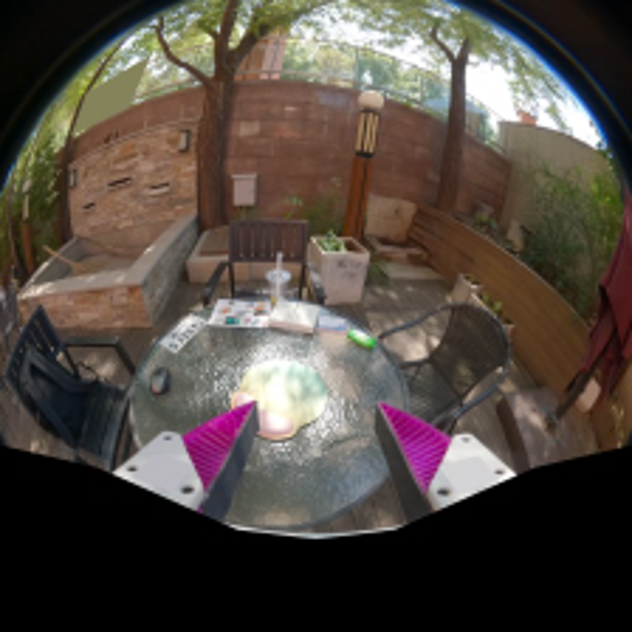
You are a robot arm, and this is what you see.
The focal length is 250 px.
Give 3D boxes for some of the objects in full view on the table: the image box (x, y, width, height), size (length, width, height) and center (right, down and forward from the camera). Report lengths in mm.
1. black computer mouse: [150, 367, 19, 28], [72, 57, 29], [-410, 177, 545] mm
2. iridescent round placemat: [231, 361, 96, 79], [218, 212, 20], [-88, 188, 593] mm

